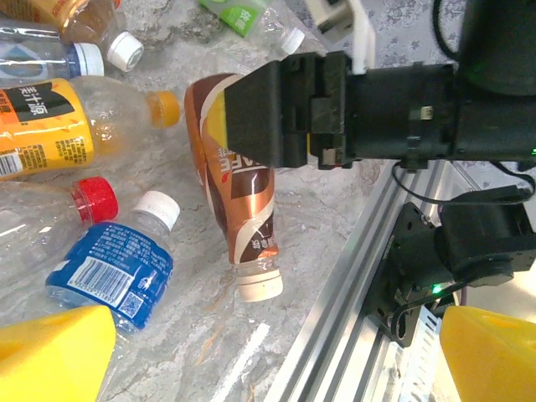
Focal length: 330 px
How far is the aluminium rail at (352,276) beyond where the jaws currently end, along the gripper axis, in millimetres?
228
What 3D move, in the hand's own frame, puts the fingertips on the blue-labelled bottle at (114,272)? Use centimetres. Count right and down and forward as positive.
(-9.2, 4.5, 8.0)
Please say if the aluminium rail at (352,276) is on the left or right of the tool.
right
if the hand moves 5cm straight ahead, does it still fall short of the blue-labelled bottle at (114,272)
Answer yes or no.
yes
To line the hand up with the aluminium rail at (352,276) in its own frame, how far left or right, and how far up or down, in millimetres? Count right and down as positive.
(86, 163)
